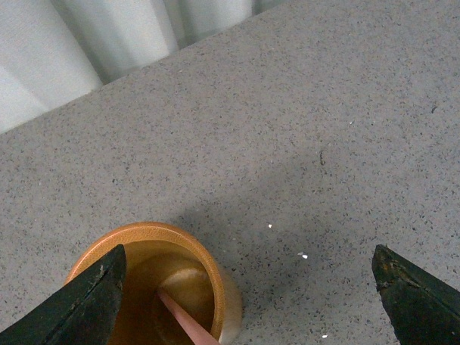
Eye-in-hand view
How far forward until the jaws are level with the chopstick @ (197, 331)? Estimated 0.8 cm.
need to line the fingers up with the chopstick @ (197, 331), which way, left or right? The answer is left.
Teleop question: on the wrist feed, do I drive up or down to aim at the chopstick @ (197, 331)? Move the hand down.
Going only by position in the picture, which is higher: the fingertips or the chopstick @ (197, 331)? The fingertips are higher in the picture.
